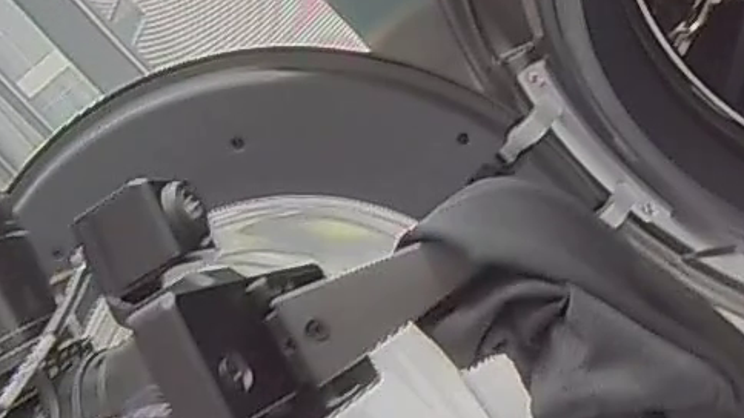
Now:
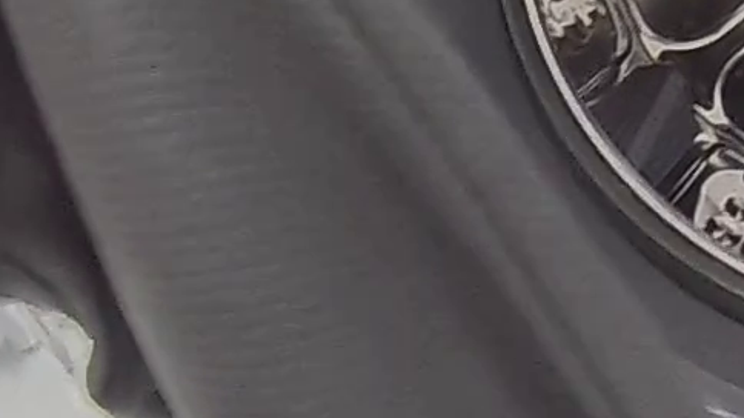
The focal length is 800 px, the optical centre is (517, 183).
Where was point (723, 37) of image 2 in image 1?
out of view
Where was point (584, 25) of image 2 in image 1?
out of view
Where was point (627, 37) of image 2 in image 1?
out of view
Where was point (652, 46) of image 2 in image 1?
out of view
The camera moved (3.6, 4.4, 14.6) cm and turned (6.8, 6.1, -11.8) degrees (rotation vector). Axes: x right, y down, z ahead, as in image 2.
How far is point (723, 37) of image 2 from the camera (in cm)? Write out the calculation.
Match in image 1: out of view, so can't triangulate
Estimated depth ≈ 54.8 cm
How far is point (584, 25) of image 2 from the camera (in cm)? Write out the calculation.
Match in image 1: out of view, so can't triangulate
Estimated depth ≈ 57.2 cm
